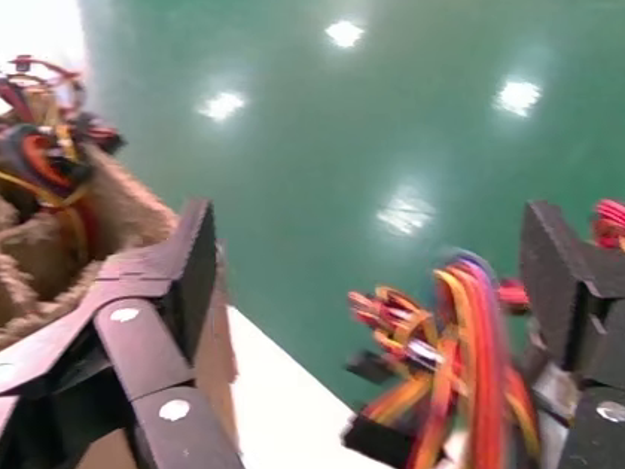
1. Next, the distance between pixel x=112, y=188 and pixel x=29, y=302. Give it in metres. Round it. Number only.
0.11
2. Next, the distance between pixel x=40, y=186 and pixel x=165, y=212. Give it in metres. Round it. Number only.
0.10
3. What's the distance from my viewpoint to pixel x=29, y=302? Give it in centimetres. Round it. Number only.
44
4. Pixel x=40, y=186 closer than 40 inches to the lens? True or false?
True.
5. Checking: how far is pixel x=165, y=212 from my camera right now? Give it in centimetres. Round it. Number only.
47
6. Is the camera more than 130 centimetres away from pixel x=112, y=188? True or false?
False.
